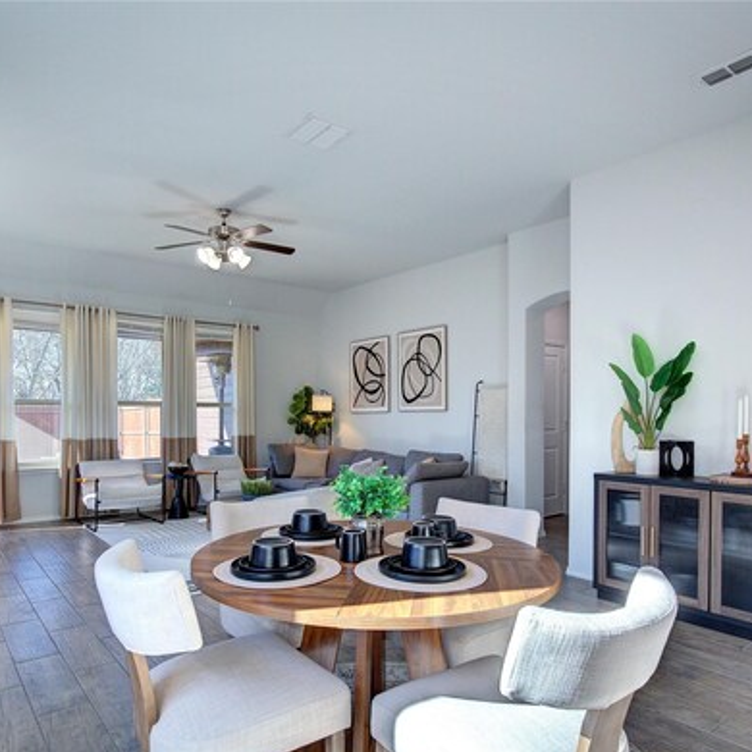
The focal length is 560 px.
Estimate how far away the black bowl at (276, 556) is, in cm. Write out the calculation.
Opposite edges: (248, 556), (298, 556)
True size ≈ 14.4 cm
Size in pixels = 298 − 248 = 50 px
Distance from the camera = focal length × true size ÷ size in pixels = 560 × 14.4 ÷ 50 = 161.3 cm
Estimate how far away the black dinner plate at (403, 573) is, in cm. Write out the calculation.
Opposite edges: (378, 567), (466, 572)
True size ≈ 24.5 cm
Size in pixels = √((466 − 378)² + (572 − 567)²) = 88 px
Distance from the camera = focal length × true size ÷ size in pixels = 560 × 24.5 ÷ 88 = 155.9 cm
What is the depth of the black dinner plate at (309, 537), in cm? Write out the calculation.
Opposite edges: (278, 533), (341, 532)
True size ≈ 22.7 cm
Size in pixels = √((341 − 278)² + (533 − 532)²) = 63 px
Distance from the camera = focal length × true size ÷ size in pixels = 560 × 22.7 ÷ 63 = 201.8 cm
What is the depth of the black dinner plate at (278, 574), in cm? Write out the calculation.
Opposite edges: (230, 570), (315, 567)
True size ≈ 23.8 cm
Size in pixels = √((315 − 230)² + (570 − 567)²) = 85 px
Distance from the camera = focal length × true size ÷ size in pixels = 560 × 23.8 ÷ 85 = 156.8 cm
